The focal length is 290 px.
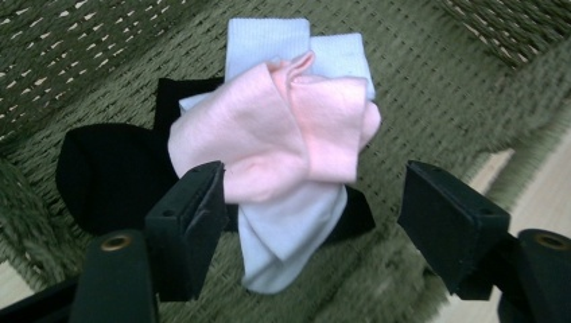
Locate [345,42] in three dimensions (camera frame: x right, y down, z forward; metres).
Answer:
(0.052, -0.104, 0.255)

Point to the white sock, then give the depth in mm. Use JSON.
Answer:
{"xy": [290, 228], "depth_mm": 181}

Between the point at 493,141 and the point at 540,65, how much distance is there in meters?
0.100

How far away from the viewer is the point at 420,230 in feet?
0.293

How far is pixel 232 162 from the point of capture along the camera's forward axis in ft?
0.604

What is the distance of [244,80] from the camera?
17.0cm

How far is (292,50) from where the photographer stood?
242 millimetres

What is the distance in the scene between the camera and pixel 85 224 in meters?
0.198

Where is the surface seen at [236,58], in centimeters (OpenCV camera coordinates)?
(-4.1, -8.5, 24.1)

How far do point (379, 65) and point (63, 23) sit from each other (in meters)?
0.241

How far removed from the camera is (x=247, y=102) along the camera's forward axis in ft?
0.554

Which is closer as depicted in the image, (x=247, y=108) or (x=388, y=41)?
(x=247, y=108)

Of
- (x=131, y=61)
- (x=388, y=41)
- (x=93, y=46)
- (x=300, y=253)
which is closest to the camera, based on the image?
(x=300, y=253)

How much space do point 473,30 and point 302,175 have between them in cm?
23.9

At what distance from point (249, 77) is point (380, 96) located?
0.446 ft

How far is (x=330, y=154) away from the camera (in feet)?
0.608

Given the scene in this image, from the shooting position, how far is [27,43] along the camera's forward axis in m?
0.183

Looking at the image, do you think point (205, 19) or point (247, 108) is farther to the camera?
point (205, 19)

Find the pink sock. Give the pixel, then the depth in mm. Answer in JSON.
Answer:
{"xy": [283, 132], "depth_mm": 177}
